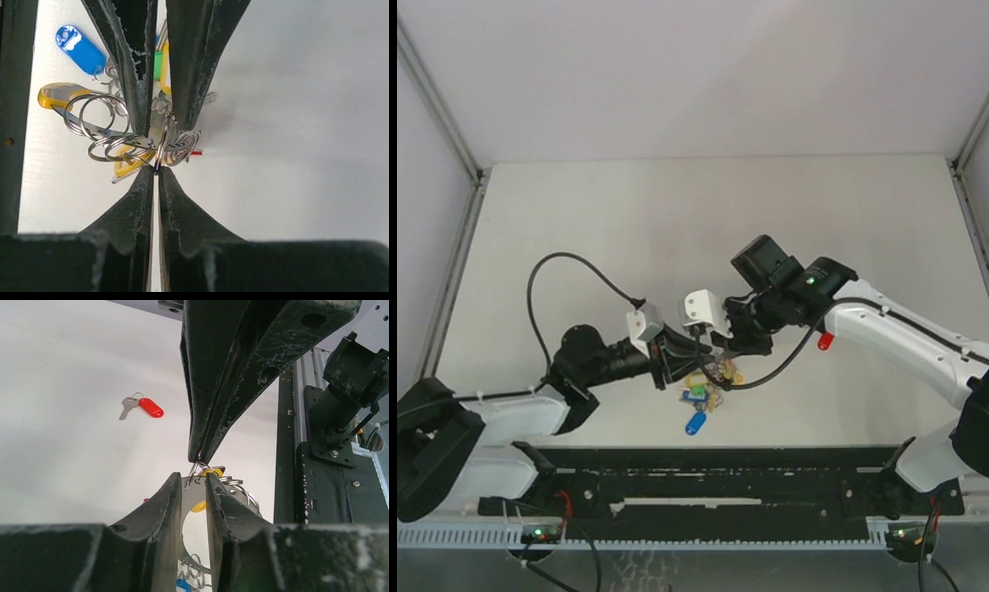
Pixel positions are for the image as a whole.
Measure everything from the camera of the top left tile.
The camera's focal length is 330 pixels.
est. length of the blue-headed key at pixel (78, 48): 5 centimeters
